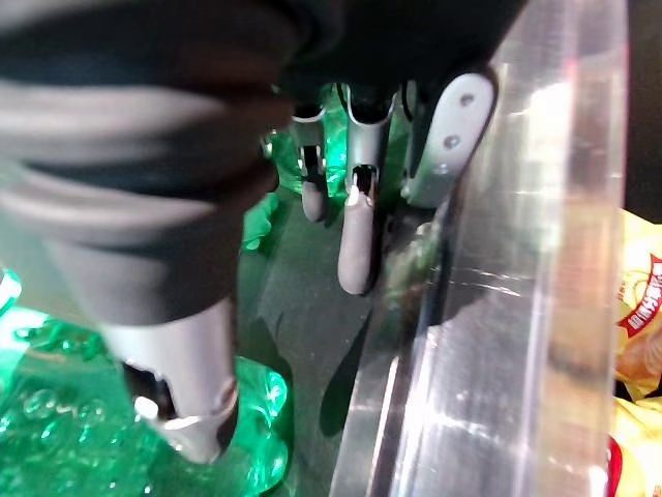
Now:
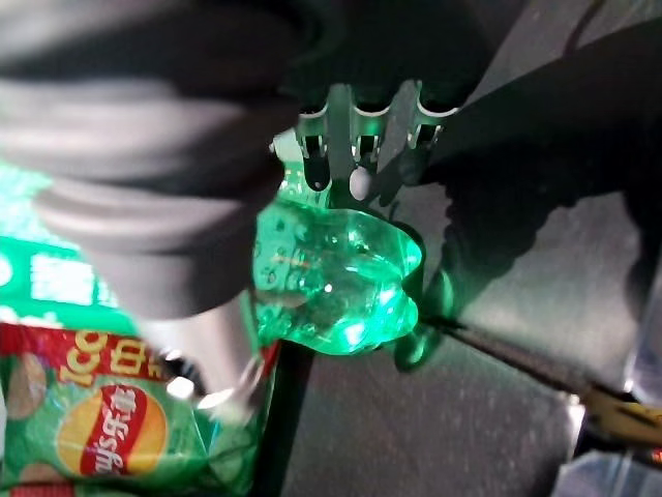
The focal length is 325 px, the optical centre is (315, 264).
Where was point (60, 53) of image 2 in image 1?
on the gripper
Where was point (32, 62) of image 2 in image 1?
on the gripper
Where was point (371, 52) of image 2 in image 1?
on the gripper
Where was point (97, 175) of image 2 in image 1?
on the gripper
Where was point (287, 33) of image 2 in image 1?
on the gripper
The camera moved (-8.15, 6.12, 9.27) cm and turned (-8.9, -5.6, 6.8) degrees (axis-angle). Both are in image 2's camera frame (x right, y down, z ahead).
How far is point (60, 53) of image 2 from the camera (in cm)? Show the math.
Same point in image 1: it moves with the camera, so can't triangulate
Depth by eye ≈ 3.8 cm
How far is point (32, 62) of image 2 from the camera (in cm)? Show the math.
Same point in image 1: it moves with the camera, so can't triangulate
Depth by eye ≈ 3.9 cm
